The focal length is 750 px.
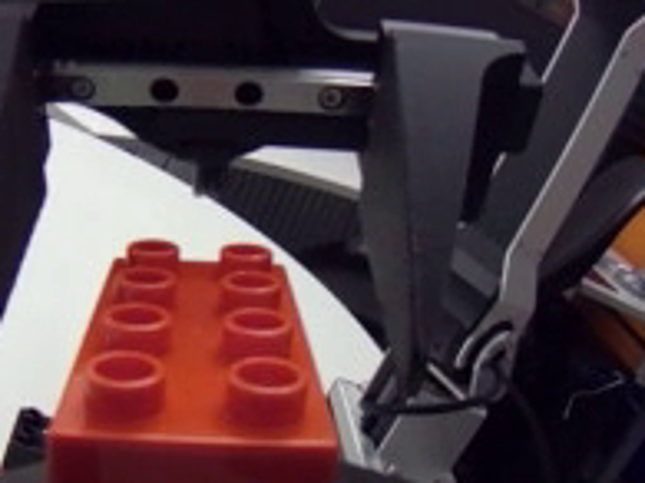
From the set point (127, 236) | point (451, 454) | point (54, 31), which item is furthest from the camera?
point (127, 236)

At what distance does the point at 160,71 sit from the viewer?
6.57 inches

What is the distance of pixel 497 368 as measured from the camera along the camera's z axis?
459mm

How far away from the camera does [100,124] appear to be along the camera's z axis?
103.9cm

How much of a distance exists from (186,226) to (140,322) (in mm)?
717

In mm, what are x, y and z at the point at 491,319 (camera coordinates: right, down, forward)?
(104, 46, 452)

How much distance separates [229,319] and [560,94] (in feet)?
1.311

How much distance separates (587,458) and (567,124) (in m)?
1.662

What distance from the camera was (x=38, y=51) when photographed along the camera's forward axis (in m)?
0.162

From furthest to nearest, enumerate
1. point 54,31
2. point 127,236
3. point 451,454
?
point 127,236
point 451,454
point 54,31

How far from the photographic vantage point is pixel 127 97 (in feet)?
0.556

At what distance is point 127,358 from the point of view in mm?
87

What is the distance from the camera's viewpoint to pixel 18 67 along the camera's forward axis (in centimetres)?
14.1

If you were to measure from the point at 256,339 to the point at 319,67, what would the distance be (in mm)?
94

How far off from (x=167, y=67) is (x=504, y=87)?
81 mm

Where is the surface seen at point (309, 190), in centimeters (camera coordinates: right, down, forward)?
(-2.5, -10.2, 150.8)

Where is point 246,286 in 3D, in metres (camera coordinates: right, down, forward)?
(-0.012, 0.007, 0.117)

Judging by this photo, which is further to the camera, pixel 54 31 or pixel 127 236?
pixel 127 236

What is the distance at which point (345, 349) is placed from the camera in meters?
0.711

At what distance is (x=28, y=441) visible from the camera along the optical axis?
336mm

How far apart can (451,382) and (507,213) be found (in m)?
0.111

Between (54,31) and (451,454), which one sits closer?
(54,31)
